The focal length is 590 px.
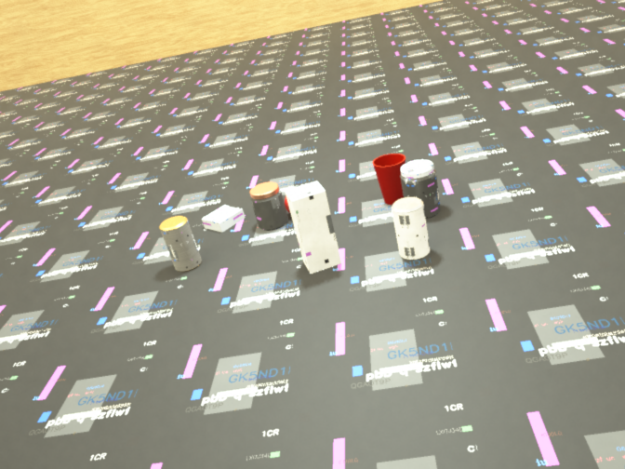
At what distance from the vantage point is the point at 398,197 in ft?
4.908

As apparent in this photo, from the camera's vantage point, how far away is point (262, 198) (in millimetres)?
1489

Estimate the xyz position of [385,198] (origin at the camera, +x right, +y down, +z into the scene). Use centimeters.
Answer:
(18.8, -9.2, 151.2)

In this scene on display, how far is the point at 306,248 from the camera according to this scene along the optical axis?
1.272 metres

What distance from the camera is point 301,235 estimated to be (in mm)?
1257

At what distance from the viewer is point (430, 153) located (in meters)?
1.761

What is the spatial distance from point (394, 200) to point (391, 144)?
0.444 meters

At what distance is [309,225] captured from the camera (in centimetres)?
125.2

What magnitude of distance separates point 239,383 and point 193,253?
1.558 feet

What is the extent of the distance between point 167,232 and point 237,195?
0.436 meters

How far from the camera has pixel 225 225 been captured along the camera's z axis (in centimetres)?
159.1

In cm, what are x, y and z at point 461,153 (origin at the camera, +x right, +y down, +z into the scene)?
(43.6, -23.8, 171.0)

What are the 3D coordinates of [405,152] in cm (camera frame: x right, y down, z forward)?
(28.8, -25.4, 180.9)

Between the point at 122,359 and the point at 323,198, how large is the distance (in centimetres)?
51.0

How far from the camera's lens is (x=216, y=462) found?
888 millimetres

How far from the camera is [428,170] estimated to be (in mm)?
1351

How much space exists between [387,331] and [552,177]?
2.242 feet

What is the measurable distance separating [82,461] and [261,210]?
0.729 metres
